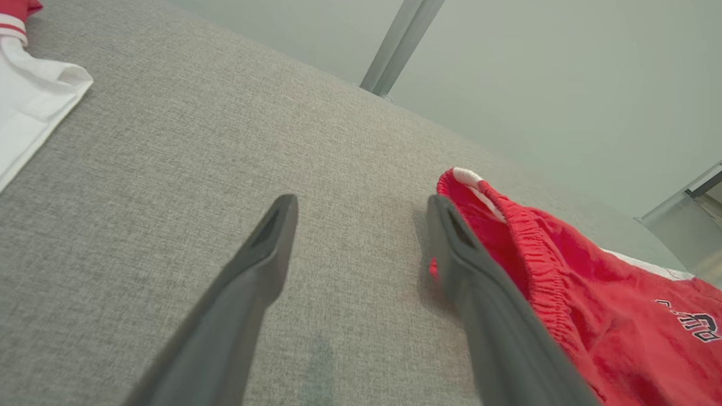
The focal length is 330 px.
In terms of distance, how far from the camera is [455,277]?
0.09m

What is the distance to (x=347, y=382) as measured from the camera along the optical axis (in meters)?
0.14

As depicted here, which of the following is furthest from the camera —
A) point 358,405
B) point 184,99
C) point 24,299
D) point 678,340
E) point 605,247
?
point 605,247

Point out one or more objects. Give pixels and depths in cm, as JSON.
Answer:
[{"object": "red shorts", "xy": [595, 333], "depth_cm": 23.6}]

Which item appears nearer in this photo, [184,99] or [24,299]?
[24,299]

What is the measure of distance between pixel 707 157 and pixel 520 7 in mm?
804

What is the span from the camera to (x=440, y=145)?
35.5 cm

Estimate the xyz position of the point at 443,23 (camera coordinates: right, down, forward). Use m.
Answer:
(0.162, -0.352, 0.626)

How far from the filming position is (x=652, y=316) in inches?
11.32

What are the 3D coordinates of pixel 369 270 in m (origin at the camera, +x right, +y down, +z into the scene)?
(0.005, 0.038, 0.187)

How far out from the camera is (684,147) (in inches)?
35.14

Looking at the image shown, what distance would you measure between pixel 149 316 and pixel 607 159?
1.09 metres

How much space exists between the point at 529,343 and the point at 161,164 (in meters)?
0.18

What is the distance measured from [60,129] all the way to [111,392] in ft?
0.42

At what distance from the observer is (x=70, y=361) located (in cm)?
10.5

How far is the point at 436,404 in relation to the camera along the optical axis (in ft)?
0.51

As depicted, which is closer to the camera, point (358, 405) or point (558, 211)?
point (358, 405)

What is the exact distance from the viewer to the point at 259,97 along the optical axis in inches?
9.83
